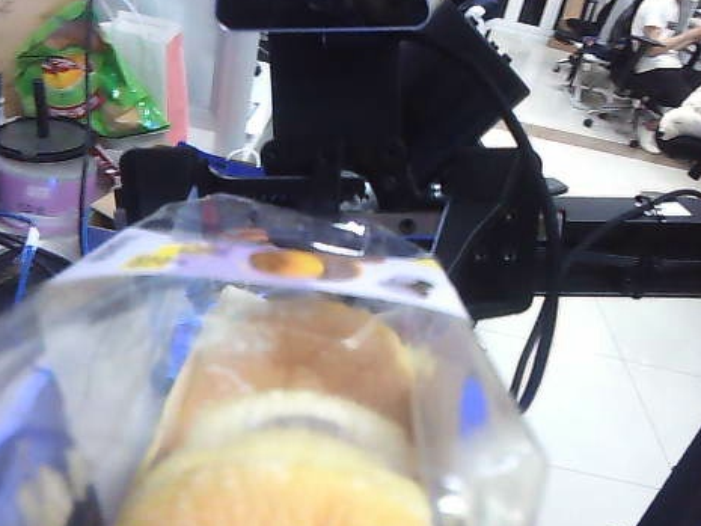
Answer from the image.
The camera is separated from point (501, 266) by 0.249 m.
Of point (243, 3) and point (612, 115), the lower depth value goes to point (243, 3).
In this image, point (211, 88) is behind point (68, 0) by roughly 0.191 m.
Comparing point (216, 130) and point (88, 80), the more distant object is point (216, 130).
The actual distance between point (211, 88) and point (243, 3) is close to 1.034 m.
As the crow flies, point (68, 0) to point (612, 115) is 4.292 m.
